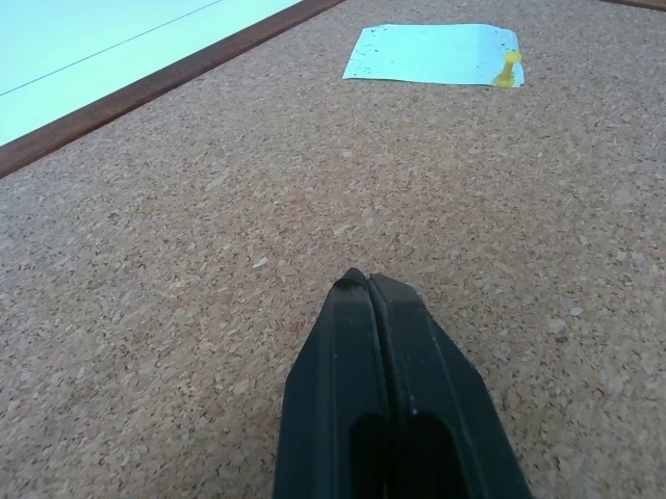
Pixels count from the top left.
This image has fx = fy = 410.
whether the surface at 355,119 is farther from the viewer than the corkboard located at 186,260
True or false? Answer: True.
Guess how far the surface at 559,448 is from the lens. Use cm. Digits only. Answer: 8.3
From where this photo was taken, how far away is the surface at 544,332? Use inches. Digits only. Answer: 3.9
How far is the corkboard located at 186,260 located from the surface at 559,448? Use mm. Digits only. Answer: 105
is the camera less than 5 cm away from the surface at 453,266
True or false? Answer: False.
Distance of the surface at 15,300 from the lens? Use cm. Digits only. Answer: 11.7
